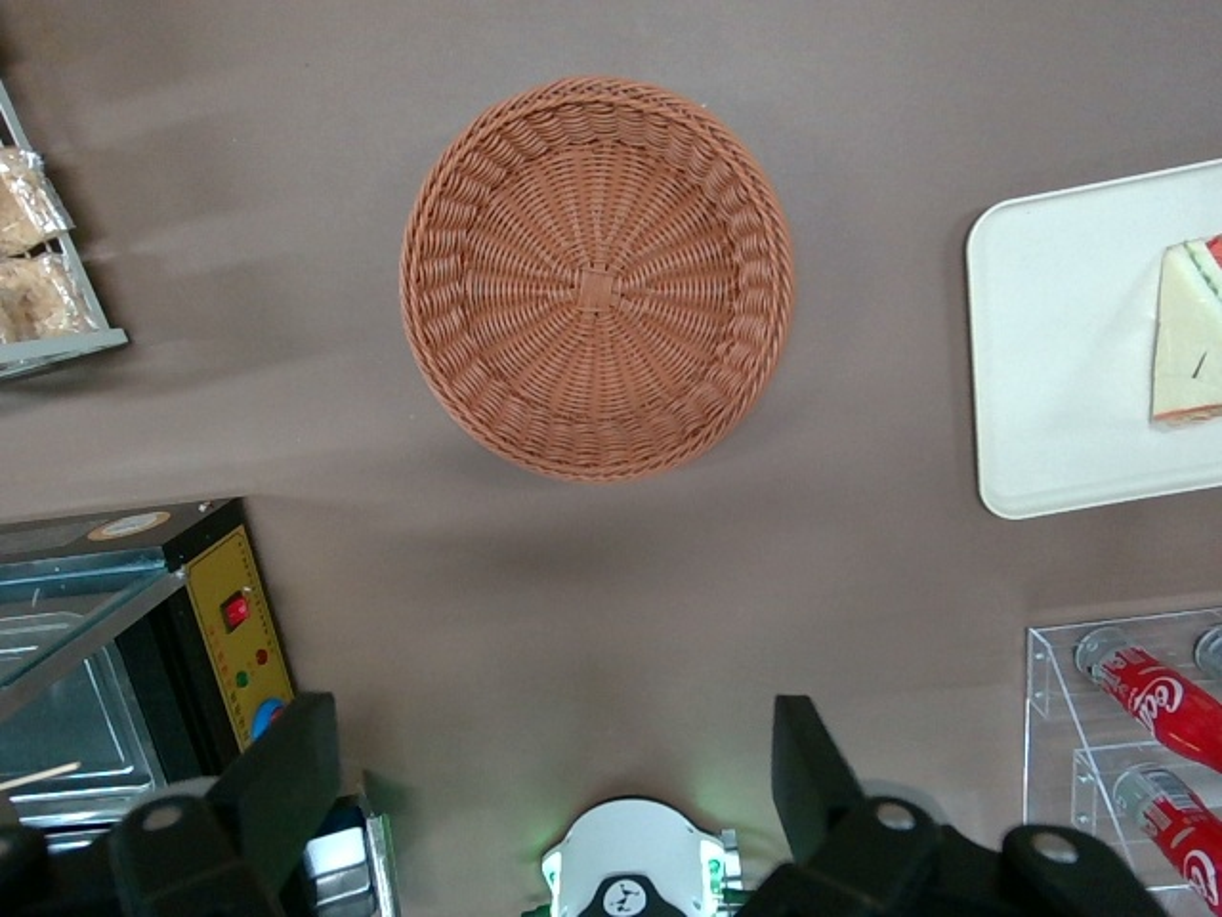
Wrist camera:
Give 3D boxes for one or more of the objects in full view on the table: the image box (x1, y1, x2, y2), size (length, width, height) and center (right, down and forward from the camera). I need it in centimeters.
round wicker basket: [401, 78, 792, 481], [28.3, 28.2, 6.1], [-1.0, -12.9, 57.7] cm

